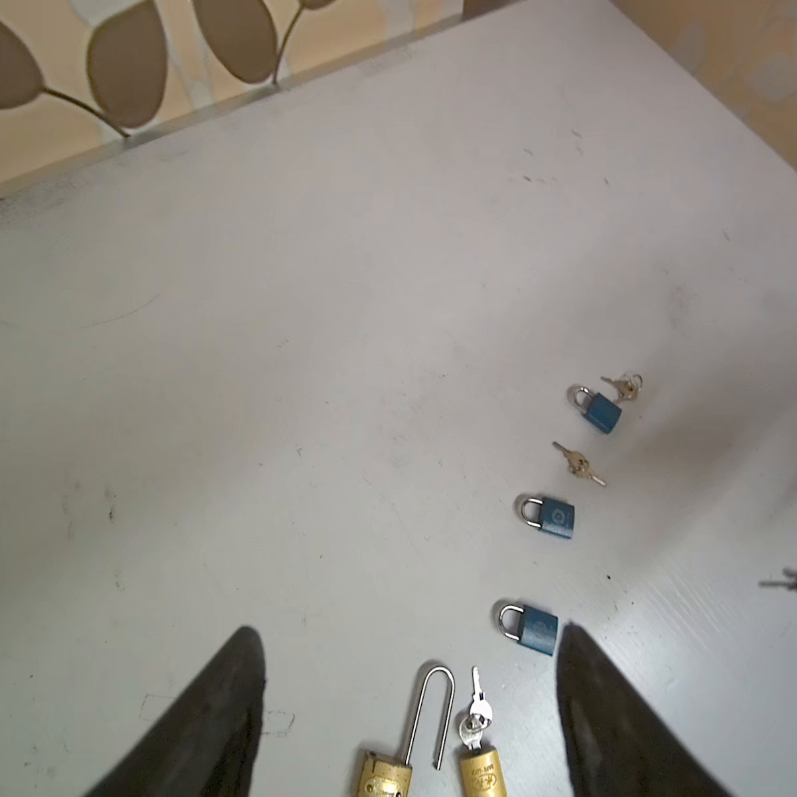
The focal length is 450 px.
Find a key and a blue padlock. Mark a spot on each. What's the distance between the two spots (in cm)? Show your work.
Key: pixel (581, 466), depth: about 36.1 cm
Blue padlock: pixel (554, 516), depth: about 33.5 cm
Offset across the image: about 4.3 cm
Depth offset = 36.1 - 33.5 = 2.6 cm
Distance = sqrt(offset across the image^2 + depth offset^2) = sqrt(4.3^2 + 2.6^2) = 5.0 cm
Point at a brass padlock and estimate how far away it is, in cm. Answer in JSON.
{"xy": [395, 768], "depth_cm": 26.6}
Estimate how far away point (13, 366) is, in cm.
32.4
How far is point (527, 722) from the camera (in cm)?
29.4
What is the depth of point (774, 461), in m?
0.395
